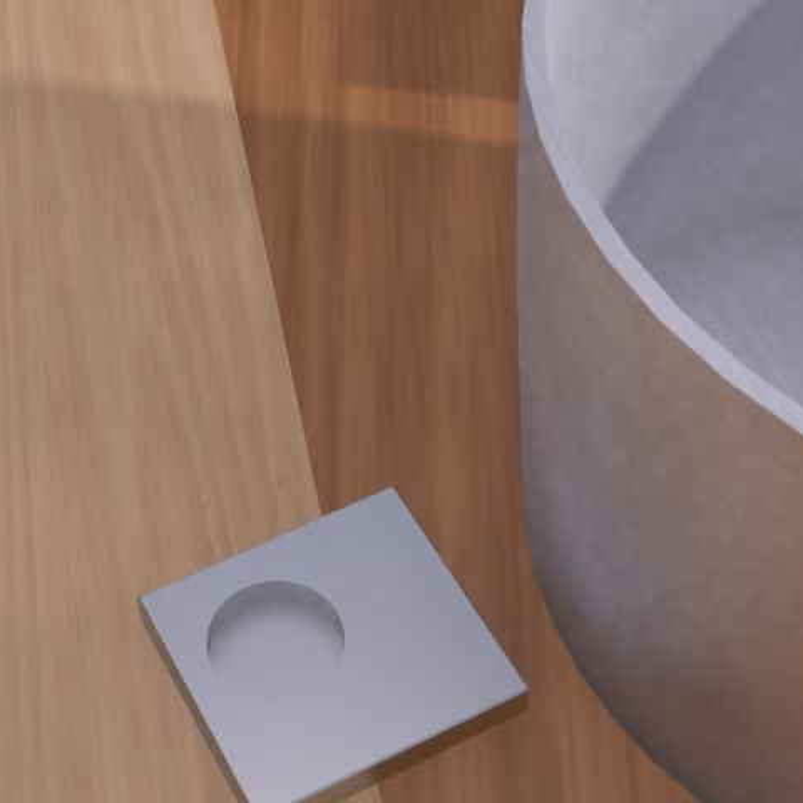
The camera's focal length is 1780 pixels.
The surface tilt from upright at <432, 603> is 90 degrees.
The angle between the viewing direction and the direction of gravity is 38 degrees.
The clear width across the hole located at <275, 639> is 28 millimeters.
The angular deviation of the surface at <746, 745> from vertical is 5 degrees.
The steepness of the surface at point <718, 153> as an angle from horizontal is 85 degrees.
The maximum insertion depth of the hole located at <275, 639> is 7 millimeters.
